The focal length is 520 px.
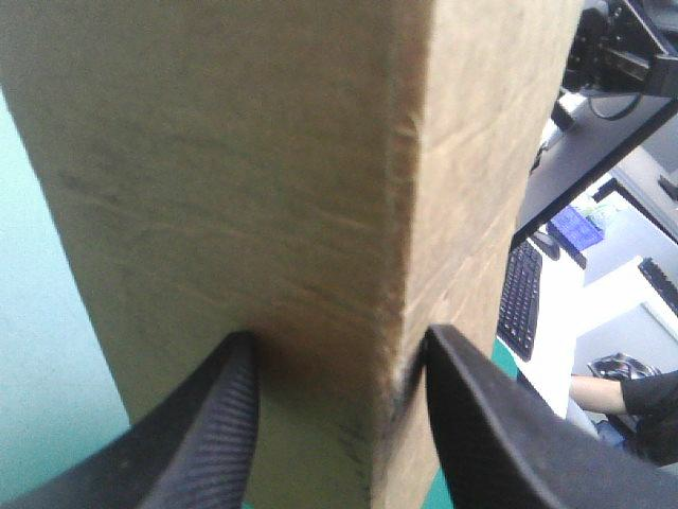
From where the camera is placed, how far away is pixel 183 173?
104 mm

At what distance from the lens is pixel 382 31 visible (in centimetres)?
7.0

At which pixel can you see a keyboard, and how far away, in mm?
[519,298], 962 mm

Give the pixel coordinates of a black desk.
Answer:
(605, 150)

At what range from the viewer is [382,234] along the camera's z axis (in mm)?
85

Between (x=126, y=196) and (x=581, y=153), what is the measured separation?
868 millimetres

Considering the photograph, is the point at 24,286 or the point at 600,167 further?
the point at 600,167

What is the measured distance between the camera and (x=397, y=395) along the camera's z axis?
0.108 m

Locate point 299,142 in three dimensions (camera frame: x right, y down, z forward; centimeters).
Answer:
(-0.6, -1.4, 8.5)

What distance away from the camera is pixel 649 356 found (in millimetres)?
2891

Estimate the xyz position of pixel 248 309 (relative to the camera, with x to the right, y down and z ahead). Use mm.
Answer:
(-19, 18, 115)

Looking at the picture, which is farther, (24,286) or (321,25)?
(24,286)

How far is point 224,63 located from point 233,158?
0.017 meters

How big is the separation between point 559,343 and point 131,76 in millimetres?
1015

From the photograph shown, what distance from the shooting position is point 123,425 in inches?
16.82

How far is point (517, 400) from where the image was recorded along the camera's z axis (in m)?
0.084

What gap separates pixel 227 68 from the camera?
8.6 cm

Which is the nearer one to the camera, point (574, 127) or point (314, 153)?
point (314, 153)

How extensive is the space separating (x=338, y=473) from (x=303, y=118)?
88 mm
